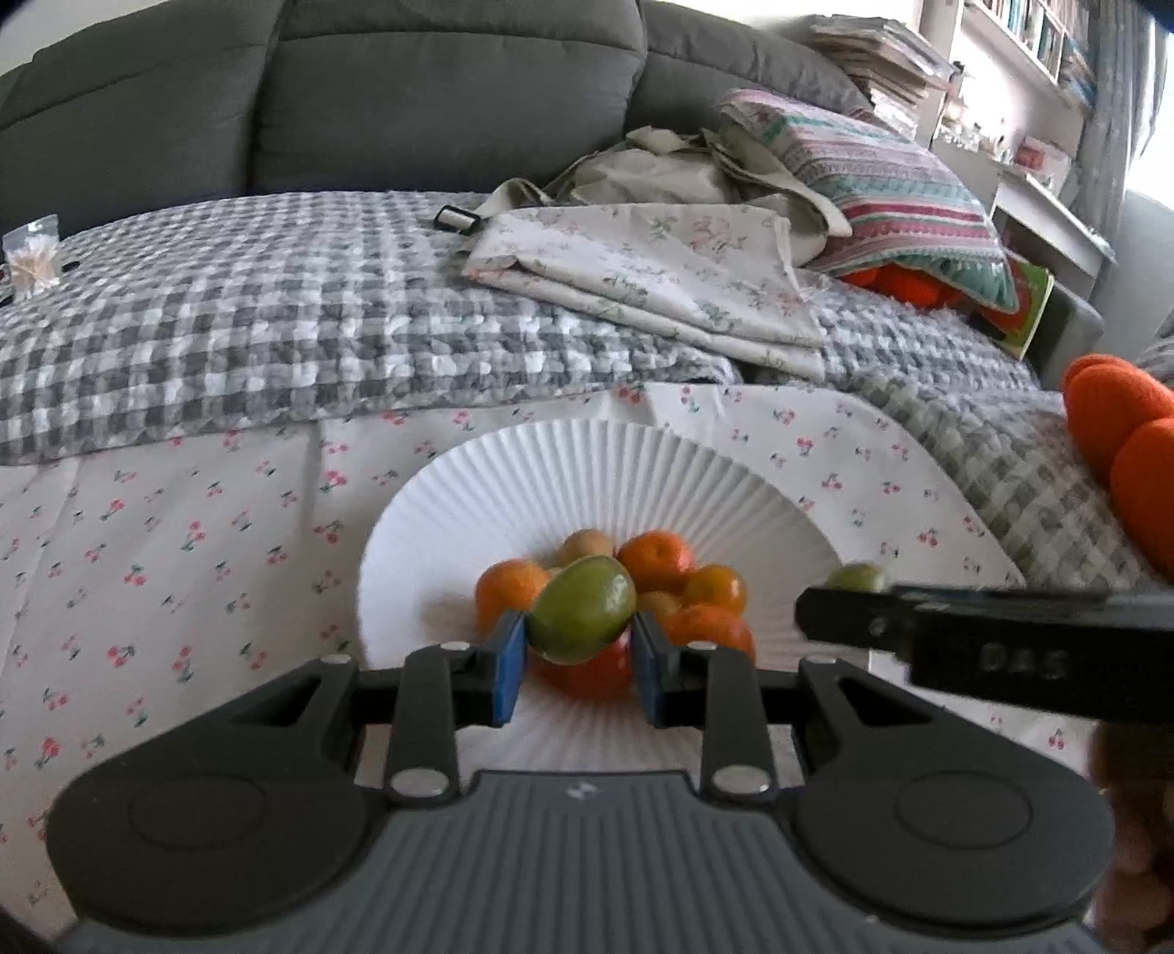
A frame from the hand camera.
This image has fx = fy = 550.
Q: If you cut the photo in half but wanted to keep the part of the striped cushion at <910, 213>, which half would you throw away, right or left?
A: left
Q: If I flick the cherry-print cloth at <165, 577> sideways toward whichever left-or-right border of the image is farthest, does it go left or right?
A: right
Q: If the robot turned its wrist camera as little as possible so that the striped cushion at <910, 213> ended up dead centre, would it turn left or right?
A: right
